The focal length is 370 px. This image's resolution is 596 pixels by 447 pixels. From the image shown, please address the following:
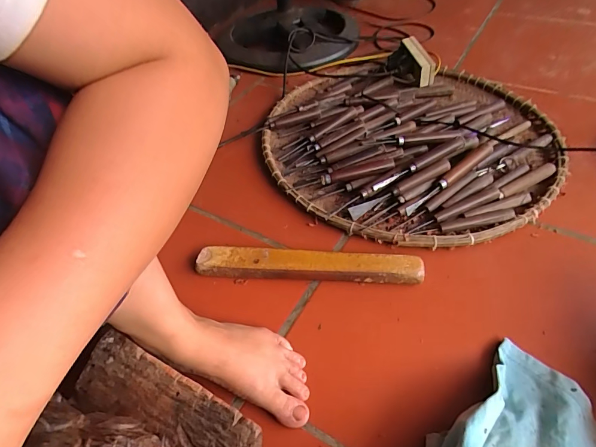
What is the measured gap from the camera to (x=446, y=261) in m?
0.513

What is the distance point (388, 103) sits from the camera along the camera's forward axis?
74.6cm

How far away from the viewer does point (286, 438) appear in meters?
0.385

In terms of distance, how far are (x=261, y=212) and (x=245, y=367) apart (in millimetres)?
274

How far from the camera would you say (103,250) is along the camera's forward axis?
165 millimetres

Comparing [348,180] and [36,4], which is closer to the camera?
[36,4]

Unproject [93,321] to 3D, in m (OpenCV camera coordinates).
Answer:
(-0.090, 0.043, 0.162)

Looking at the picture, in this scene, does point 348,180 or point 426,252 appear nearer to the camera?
point 426,252

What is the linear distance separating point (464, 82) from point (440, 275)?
531mm

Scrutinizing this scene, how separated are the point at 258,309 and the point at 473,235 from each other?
0.323 m

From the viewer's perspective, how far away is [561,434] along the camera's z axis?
0.340 meters

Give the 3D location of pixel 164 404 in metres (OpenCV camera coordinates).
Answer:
(-0.127, 0.172, 0.350)

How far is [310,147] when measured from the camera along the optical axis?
2.250 feet

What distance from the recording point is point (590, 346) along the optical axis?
17.00 inches

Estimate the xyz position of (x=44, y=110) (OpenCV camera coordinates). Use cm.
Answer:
(-13.2, -5.9, 19.2)

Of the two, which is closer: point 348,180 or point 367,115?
point 348,180

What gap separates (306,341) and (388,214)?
23.5 centimetres

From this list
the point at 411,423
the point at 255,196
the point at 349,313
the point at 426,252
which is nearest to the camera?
the point at 411,423

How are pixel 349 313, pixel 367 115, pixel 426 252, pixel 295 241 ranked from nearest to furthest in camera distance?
1. pixel 349 313
2. pixel 426 252
3. pixel 295 241
4. pixel 367 115

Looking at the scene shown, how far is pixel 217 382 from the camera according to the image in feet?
1.300

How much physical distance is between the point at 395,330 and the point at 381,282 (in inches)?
2.63

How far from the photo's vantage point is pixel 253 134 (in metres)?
0.724

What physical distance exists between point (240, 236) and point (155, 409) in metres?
0.278
